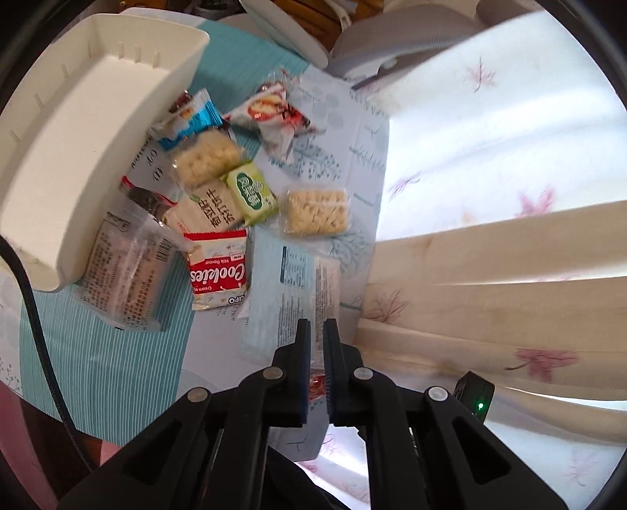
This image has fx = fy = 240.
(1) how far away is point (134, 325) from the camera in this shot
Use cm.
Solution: approximately 17.8 centimetres
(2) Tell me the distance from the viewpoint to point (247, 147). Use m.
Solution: approximately 0.275 metres
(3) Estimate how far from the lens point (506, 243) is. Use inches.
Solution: approximately 7.2 inches
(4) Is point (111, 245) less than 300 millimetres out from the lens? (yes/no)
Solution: yes
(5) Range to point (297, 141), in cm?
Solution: approximately 31.3 centimetres
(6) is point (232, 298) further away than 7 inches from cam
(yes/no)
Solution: yes
